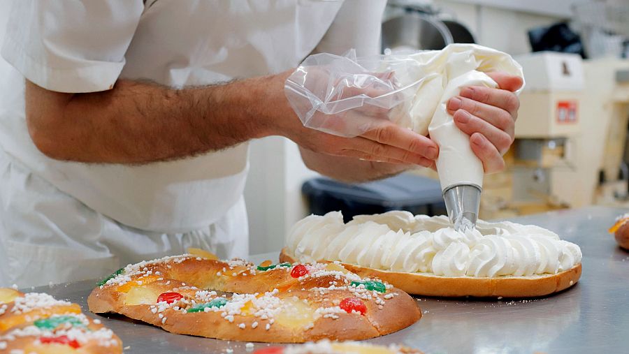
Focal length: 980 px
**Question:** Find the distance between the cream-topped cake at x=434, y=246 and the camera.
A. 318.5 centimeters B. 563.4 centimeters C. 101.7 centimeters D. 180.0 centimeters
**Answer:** C.

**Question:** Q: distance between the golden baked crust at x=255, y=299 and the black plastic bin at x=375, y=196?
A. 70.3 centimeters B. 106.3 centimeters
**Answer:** B.

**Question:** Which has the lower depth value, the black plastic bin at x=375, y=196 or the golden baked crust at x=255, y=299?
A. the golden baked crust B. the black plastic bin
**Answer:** A.

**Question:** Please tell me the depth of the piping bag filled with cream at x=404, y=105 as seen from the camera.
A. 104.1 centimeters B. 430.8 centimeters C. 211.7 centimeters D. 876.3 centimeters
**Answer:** A.

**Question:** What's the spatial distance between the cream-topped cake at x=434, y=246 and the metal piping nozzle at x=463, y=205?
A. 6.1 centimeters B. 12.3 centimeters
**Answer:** A.

